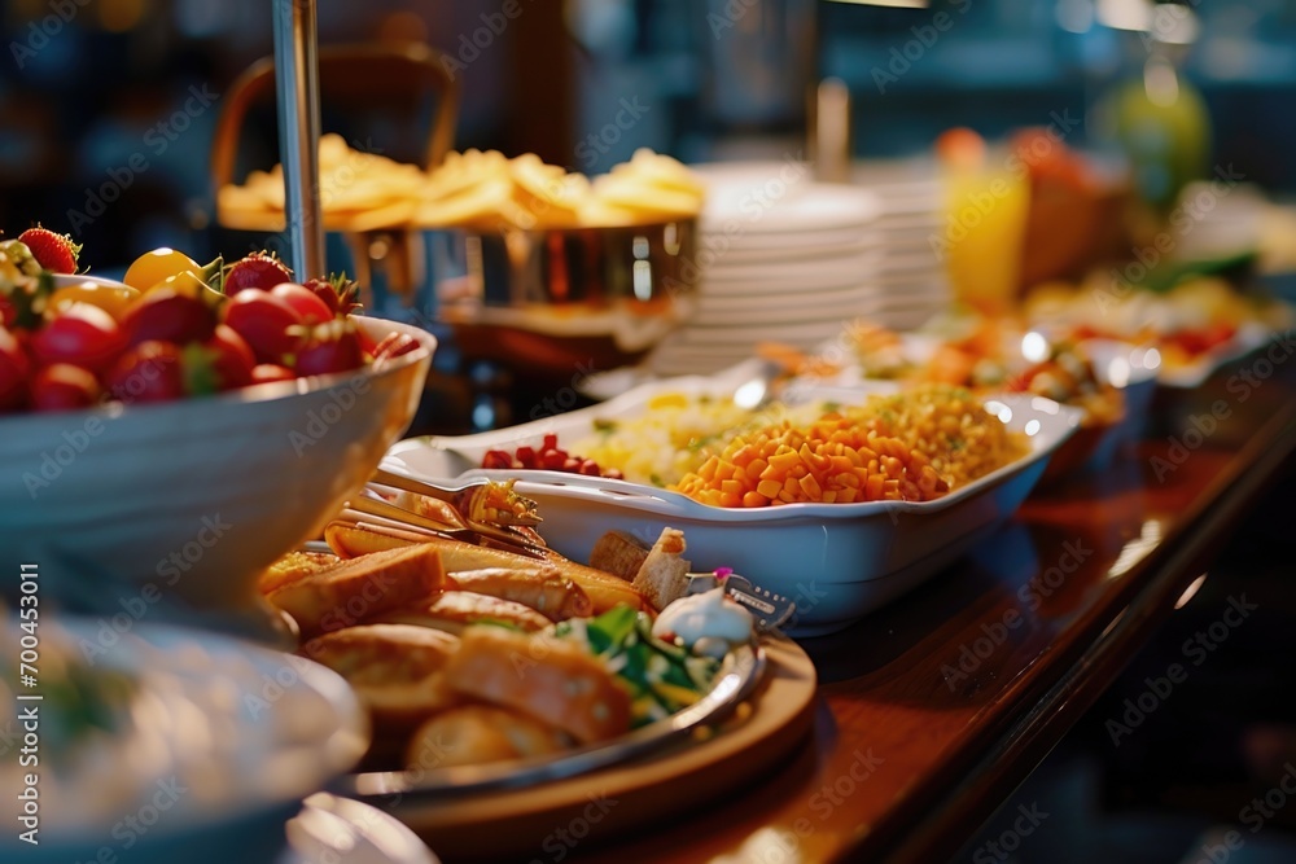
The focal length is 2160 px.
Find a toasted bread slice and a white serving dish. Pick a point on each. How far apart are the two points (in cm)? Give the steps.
Toasted bread slice: pixel (542, 682), depth ≈ 77.7 cm
White serving dish: pixel (778, 536), depth ≈ 96.1 cm
Gap in the image plane ≈ 10.5 cm
Depth gap = 96.1 − 77.7 = 18.4 cm
Distance = √(gap in the image plane² + depth gap²) = √(10.5² + 18.4²) = 21.2 cm
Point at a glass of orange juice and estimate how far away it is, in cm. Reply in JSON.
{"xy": [981, 222], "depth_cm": 191.3}
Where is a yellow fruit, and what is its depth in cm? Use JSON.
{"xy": [93, 297], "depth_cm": 83.1}
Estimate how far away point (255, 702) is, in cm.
70.2
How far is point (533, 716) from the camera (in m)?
0.780
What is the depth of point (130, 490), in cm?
73.7
